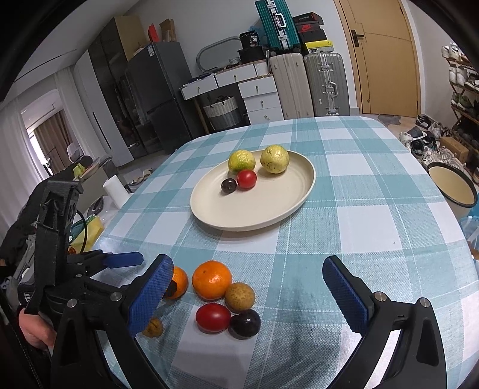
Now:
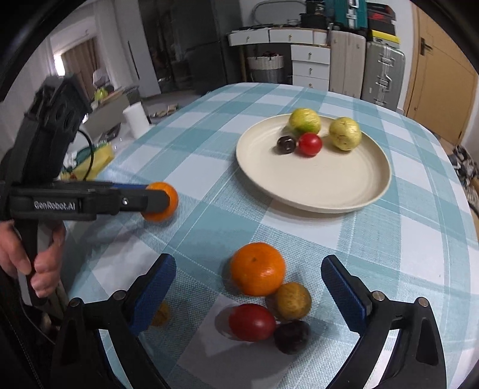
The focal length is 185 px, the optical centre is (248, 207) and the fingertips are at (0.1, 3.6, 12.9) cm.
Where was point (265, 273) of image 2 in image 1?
[214, 279]
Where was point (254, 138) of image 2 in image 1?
[204, 188]
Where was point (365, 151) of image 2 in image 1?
[296, 166]
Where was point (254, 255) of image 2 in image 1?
[204, 268]
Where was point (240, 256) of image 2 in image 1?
[196, 272]
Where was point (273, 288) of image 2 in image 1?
[222, 289]
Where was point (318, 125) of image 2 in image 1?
[252, 161]
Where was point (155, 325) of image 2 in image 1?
[152, 336]
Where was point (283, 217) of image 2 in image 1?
[232, 241]
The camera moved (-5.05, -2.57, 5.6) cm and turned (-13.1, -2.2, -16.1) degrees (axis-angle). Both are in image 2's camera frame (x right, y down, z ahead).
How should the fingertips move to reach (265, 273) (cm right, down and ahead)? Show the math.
Match in image 1: (214, 279)
Lens distortion: too large to triangulate
Estimated depth ≈ 11.6 cm
Right of the camera ≈ 1.1 cm
Down from the camera ≈ 4.4 cm
Offset = (right, down, depth) - fingertips = (1.1, 4.4, 11.6) - (0.1, 3.6, 12.9) = (1.0, 0.8, -1.3) cm
Between the fingers? yes
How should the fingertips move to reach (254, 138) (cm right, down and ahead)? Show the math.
Match in image 1: (204, 188)
Lens distortion: small
Corrected for the turn = (204, 188) rotated by (13.1, 2.2, 16.1) degrees = (222, 133)
Shift in x = 222 - 254 = -32 px
Pixels from centre = 222 - 248 = -26 px
Depth = (focal length × move right - pixels from centre × move ahead) / shift = (185 × (-5.05) - (-26) × 5.6) / (-32) = (-934.25 - (-145.6)) / (-32) = -788.65 / (-32) = 24.6 cm
Right of the camera ≈ 0.8 cm
Down from the camera ≈ -9.6 cm
Offset = (right, down, depth) - fingertips = (0.8, -9.6, 24.6) - (0.1, 3.6, 12.9) = (0.7, -13.2, 11.7) cm
Between the fingers? no
